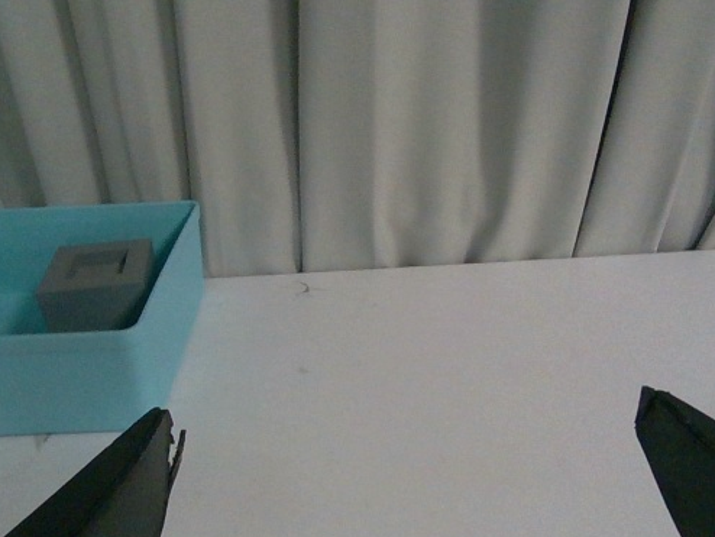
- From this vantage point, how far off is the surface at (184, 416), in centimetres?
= 47.2
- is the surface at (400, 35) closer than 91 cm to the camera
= yes
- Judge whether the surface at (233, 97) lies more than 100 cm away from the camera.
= no
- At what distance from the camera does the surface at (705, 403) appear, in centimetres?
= 48.6
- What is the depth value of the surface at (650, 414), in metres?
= 0.099
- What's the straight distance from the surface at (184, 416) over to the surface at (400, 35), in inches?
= 15.7
